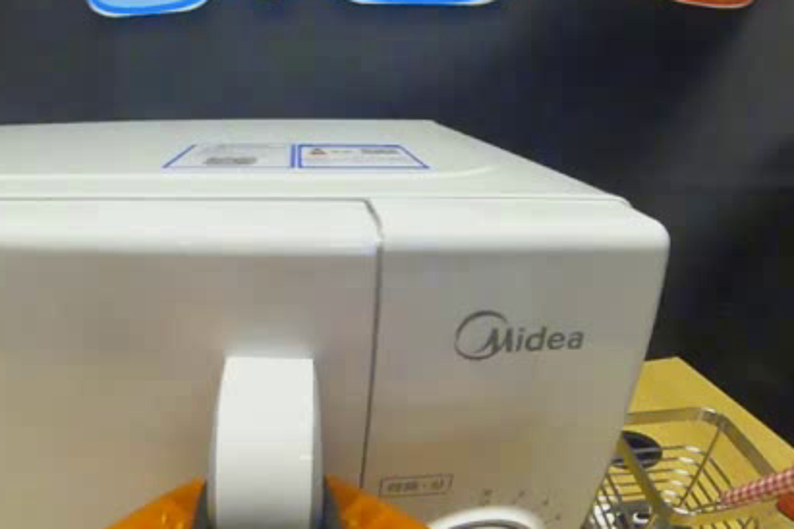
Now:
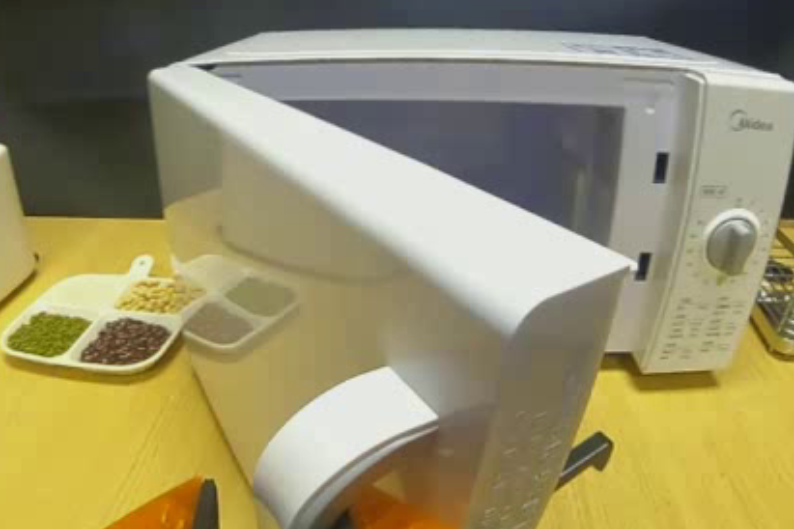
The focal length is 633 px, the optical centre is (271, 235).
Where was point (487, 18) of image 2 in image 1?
[220, 100]
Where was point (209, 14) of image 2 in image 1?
out of view
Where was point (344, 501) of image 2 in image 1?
on the gripper
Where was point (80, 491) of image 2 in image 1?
out of view
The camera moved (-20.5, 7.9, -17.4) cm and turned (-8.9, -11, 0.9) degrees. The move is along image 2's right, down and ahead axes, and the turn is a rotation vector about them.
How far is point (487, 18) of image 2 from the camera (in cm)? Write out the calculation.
Same point in image 1: (220, 100)
Lens distortion: too large to triangulate
Depth by eye ≈ 64.5 cm
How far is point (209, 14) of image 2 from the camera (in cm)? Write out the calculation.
Same point in image 1: out of view, so can't triangulate
Depth by eye ≈ 71.7 cm
